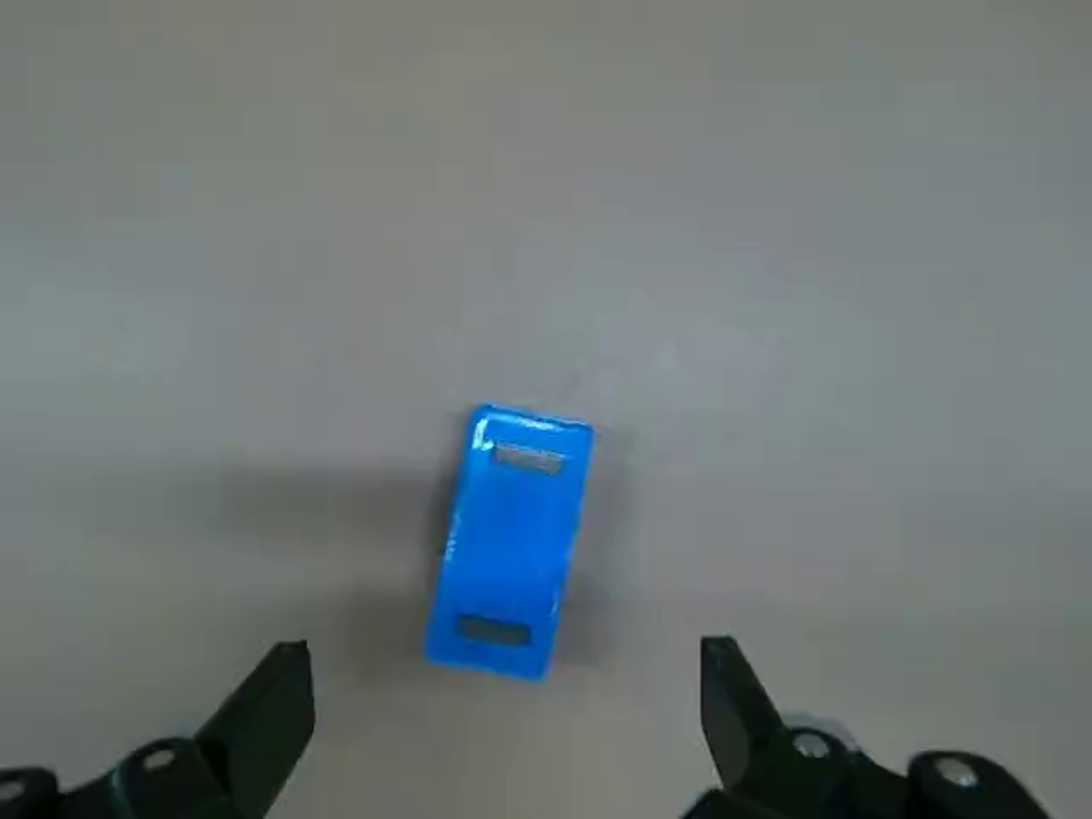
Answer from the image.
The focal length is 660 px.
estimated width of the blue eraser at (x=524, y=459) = 0.050 m.
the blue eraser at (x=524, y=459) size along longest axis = 0.107 m.
